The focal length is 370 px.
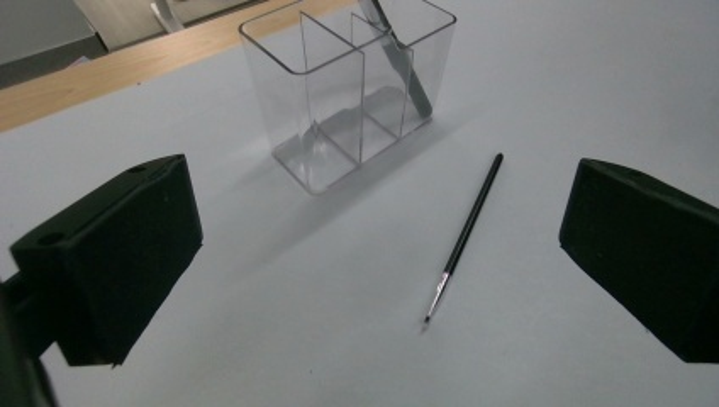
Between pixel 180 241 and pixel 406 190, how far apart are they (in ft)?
0.656

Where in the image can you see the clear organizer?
(351, 87)

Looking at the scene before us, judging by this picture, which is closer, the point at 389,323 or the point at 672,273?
the point at 672,273

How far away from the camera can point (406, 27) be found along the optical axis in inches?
10.65

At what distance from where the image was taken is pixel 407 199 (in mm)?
261

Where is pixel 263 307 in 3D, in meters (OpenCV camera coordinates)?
(-0.056, 0.061, 0.215)

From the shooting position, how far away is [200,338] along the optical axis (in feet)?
0.668

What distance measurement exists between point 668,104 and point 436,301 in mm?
292

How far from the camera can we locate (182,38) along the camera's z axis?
1.348 feet

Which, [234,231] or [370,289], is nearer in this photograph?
[370,289]

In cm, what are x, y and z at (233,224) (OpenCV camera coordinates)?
(-8.5, 1.4, 24.7)

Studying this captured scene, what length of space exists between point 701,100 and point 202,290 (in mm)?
437

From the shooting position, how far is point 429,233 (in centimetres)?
24.5

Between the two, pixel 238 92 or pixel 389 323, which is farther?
pixel 238 92

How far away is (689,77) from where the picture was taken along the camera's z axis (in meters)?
0.346

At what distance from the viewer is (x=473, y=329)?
8.20 inches

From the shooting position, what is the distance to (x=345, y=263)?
0.231 m

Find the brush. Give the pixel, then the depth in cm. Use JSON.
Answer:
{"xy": [465, 234], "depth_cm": 24.1}

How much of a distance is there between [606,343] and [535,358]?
0.142 ft
